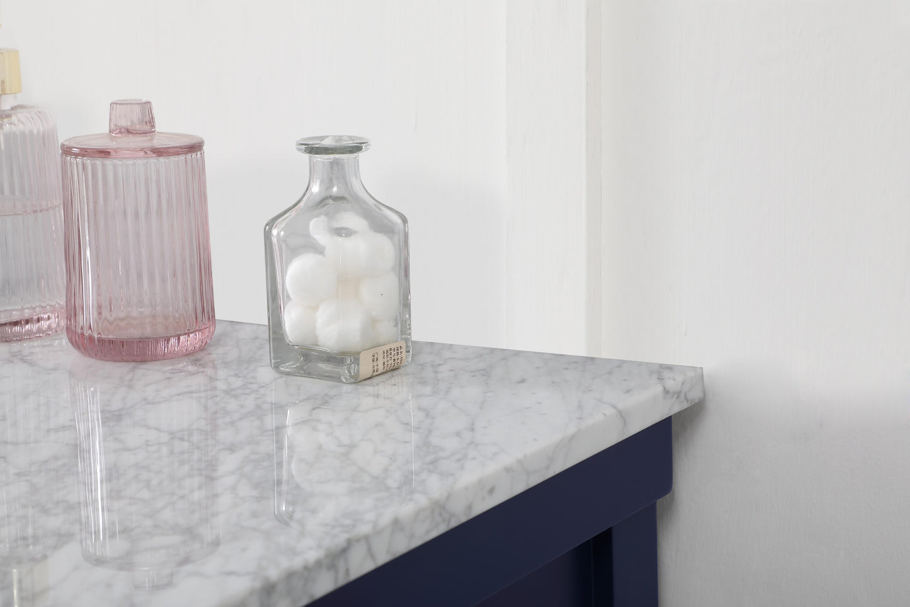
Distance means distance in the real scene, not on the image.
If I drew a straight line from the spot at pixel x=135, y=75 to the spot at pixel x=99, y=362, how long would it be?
Best guess: 0.358 m.
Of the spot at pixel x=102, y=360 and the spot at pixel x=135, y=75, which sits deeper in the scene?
The spot at pixel x=135, y=75 lies farther out.
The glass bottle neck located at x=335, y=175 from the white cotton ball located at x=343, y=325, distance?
Straight line: 0.093 m.
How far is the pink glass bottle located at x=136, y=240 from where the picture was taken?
Close to 0.900 m.
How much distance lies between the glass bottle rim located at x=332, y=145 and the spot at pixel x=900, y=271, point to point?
Around 0.338 m, point to point.
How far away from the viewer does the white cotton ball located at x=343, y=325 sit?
The camera is 0.832 m from the white cotton ball located at x=343, y=325.
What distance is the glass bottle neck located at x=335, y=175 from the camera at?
About 0.853 m from the camera.
